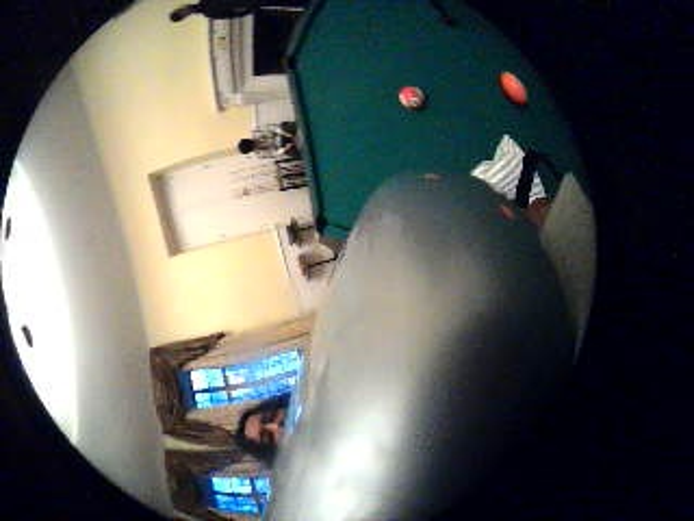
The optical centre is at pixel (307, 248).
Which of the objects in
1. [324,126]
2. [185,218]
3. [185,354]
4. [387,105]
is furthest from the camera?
[185,218]

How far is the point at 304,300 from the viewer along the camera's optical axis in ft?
9.413

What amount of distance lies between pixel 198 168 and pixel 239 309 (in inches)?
101.95

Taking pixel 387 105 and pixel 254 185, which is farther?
pixel 254 185

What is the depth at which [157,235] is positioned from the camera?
2.303 m

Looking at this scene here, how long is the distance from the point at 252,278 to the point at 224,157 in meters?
2.221

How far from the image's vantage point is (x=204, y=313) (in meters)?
2.397

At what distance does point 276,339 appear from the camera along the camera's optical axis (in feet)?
7.382

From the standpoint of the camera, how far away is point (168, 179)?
7.696 ft

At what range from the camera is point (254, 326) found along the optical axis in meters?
2.594

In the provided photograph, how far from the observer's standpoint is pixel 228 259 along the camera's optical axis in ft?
8.625

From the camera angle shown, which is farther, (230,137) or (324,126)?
(230,137)

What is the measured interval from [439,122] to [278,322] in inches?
116.01

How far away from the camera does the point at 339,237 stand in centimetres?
82.6

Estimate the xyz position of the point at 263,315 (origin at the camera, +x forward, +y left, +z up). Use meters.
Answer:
(2.654, 0.741, -1.121)

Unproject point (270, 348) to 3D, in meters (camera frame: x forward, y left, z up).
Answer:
(2.120, 0.531, -1.402)

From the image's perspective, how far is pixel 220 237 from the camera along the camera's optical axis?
279.1 cm

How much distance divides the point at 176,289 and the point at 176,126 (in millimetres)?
2770

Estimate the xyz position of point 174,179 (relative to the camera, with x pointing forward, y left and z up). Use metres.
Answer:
(2.387, 2.417, 1.277)

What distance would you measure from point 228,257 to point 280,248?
2.930ft

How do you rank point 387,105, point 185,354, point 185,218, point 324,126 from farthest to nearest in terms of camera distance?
point 185,218
point 185,354
point 324,126
point 387,105

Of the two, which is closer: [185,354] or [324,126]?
[324,126]

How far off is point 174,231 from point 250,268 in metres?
1.615
